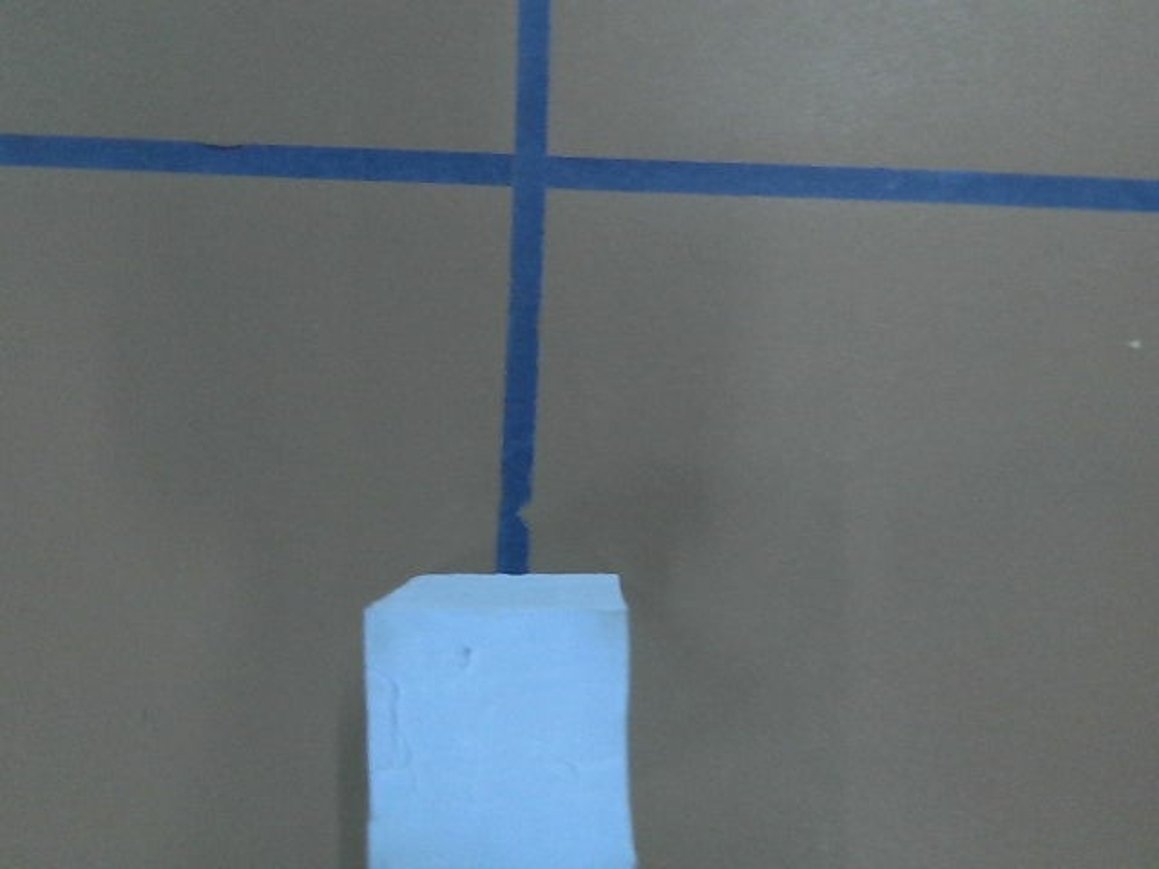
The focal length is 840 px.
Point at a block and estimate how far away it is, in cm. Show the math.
Position in the image: (498, 723)
Edge pixels: (366, 724), (625, 720)
Span in pixels = sqrt((625 - 366)^2 + (724 - 720)^2) = 259 px
Real span: about 5.6 cm
Depth = focal length * real span / span in pixels = 840 * 5.6 / 259 = 18.2 cm
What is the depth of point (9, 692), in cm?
24.4
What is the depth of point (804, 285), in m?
0.245
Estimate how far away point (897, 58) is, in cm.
24.8
